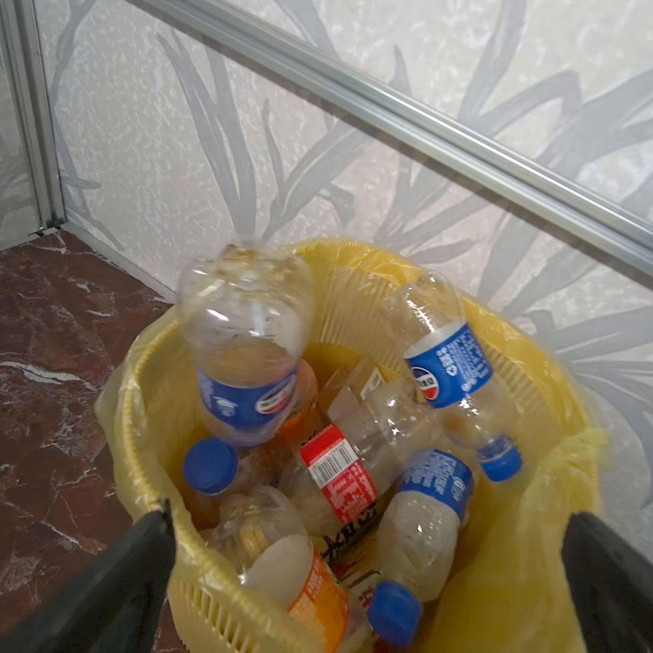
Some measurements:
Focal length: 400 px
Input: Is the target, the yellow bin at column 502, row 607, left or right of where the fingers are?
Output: Looks like right.
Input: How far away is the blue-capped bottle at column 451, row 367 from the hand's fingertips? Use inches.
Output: About 8 inches straight-line.
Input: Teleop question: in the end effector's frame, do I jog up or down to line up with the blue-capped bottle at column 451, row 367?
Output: Move the gripper down.
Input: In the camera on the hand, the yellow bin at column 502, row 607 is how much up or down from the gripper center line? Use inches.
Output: Approximately 6 inches down.
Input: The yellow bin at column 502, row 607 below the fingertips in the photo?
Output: Yes.
